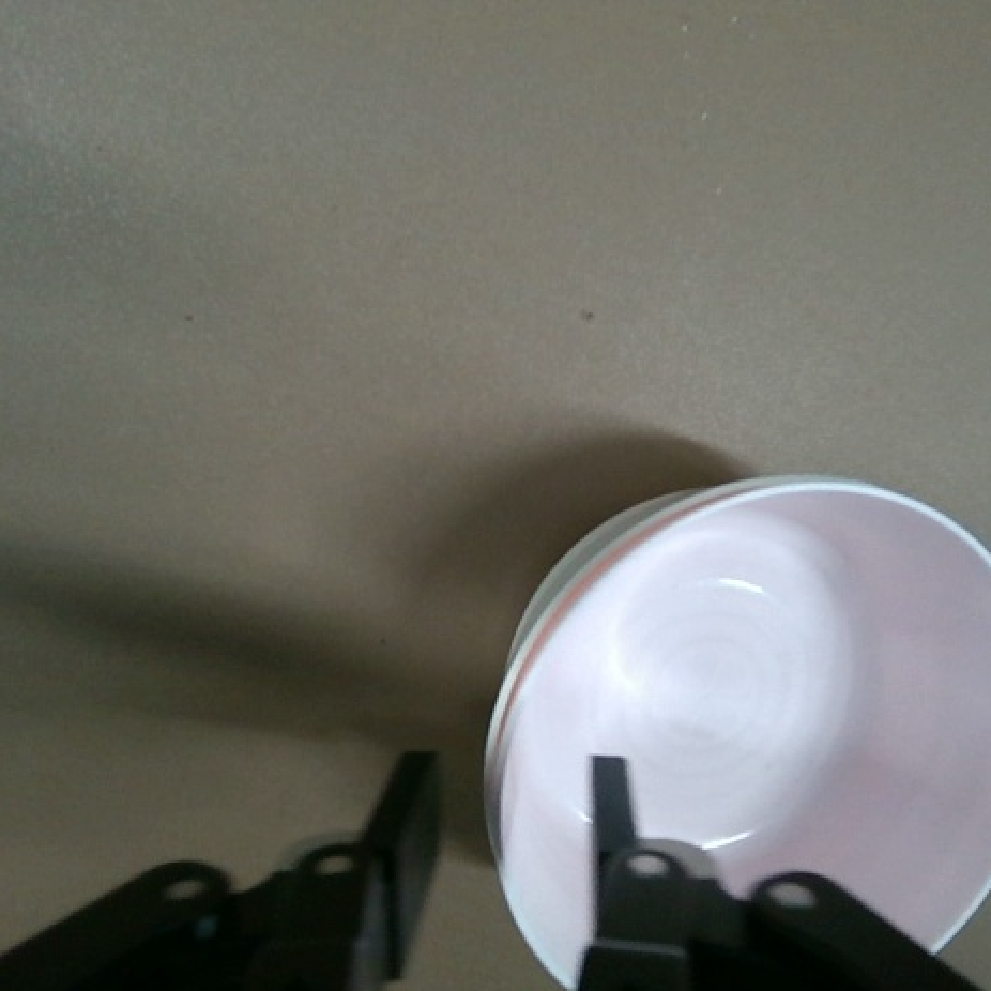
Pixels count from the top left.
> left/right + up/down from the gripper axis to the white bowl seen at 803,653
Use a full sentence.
The sideways and vertical offset from the gripper's axis to the white bowl seen at 803,653 is 7 centimetres right and 3 centimetres up.
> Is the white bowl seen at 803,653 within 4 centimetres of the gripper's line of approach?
No.
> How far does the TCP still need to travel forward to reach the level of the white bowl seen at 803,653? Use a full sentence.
The remaining forward travel before the fingers are even with the white bowl seen at 803,653 is 4 centimetres.
